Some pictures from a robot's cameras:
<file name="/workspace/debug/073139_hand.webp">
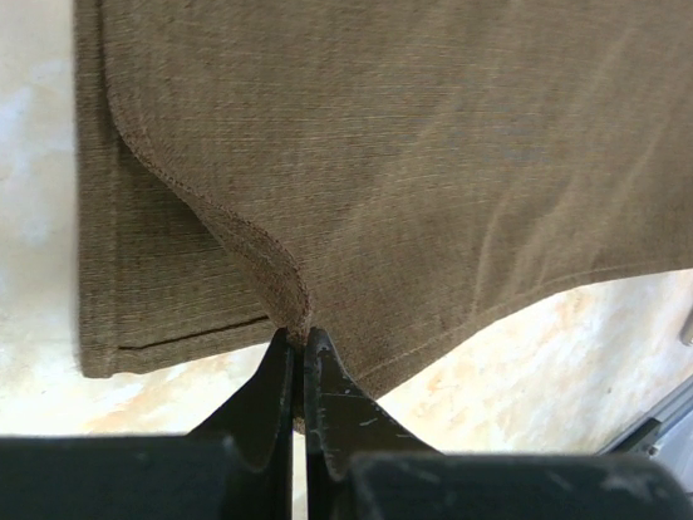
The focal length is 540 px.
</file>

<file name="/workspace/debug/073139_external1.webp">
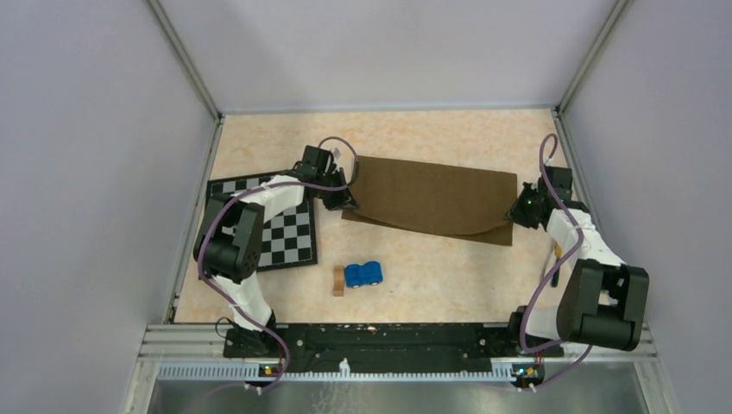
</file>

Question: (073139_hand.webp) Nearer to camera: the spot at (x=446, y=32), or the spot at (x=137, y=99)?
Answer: The spot at (x=137, y=99)

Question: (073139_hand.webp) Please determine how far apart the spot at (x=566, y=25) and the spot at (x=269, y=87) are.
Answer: 15.5 centimeters

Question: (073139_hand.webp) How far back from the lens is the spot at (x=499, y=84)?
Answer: 22.7 centimeters

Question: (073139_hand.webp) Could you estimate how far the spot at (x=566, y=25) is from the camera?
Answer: 24.6 centimeters

